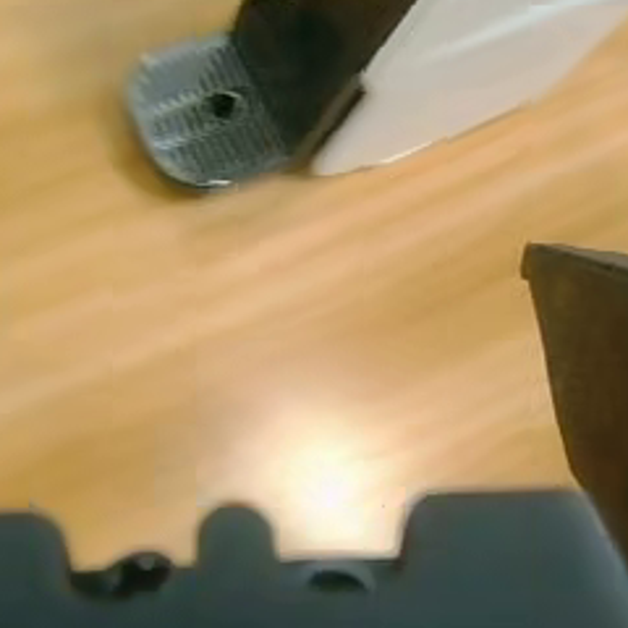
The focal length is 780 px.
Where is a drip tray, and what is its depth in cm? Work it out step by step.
Position in the image: (205, 126)
Endpoints: (165, 48), (232, 182)
Apparent size = sqrt((232 - 165)**2 + (182 - 48)**2) = 150 px
True size ~ 8.4 cm
Distance = focal length * true size / apparent size = 780 * 8.4 / 150 = 43.7 cm
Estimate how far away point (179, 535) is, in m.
0.398
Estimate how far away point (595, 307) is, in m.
0.101
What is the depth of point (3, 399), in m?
0.390
